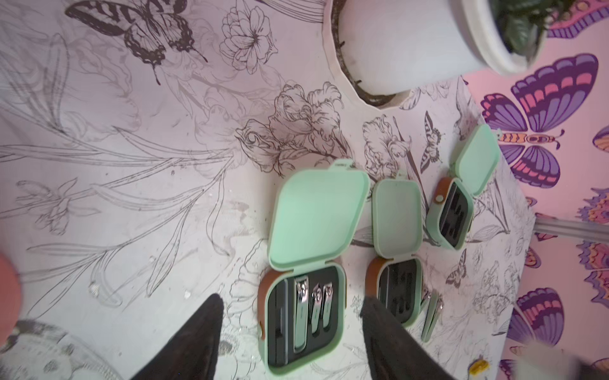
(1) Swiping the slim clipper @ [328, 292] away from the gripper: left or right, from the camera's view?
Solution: Right.
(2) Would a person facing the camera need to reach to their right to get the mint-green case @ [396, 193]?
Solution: No.
